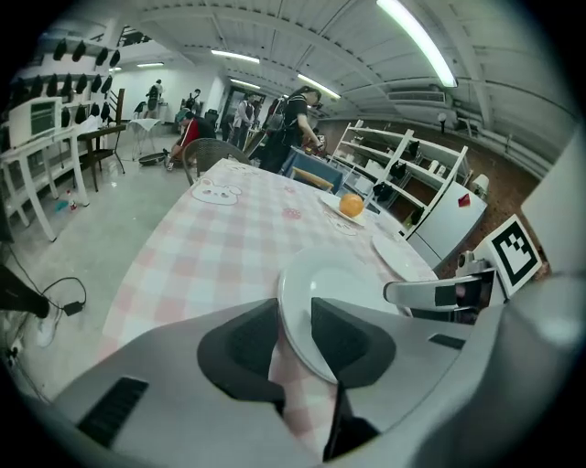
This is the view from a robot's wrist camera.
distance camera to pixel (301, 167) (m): 1.336
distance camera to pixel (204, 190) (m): 0.199
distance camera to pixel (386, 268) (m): 0.239
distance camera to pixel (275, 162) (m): 1.494
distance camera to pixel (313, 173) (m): 1.400
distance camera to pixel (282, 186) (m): 0.351
